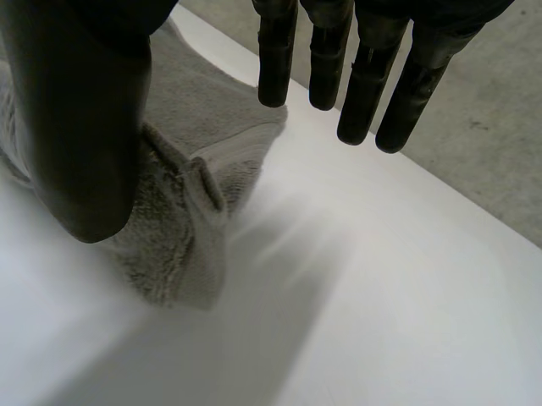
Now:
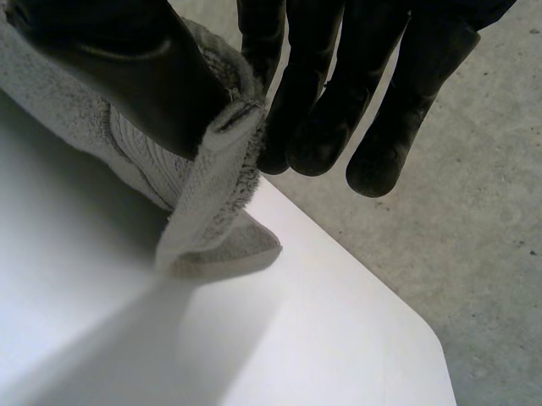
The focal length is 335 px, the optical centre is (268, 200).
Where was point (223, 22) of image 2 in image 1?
out of view
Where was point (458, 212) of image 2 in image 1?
out of view
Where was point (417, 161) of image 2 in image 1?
[522, 69]
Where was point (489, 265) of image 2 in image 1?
out of view
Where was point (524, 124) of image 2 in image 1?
out of view
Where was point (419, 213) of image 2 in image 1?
[526, 128]
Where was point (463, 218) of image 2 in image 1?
out of view
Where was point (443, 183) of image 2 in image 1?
out of view
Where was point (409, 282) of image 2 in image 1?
[515, 206]
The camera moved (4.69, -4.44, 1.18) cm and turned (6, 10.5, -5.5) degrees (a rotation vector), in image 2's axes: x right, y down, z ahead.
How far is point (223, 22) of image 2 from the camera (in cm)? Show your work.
In image 1: out of view, so can't triangulate
Estimated depth ≈ 63.4 cm
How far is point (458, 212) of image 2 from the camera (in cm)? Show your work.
In image 1: out of view, so can't triangulate
Estimated depth ≈ 56.3 cm
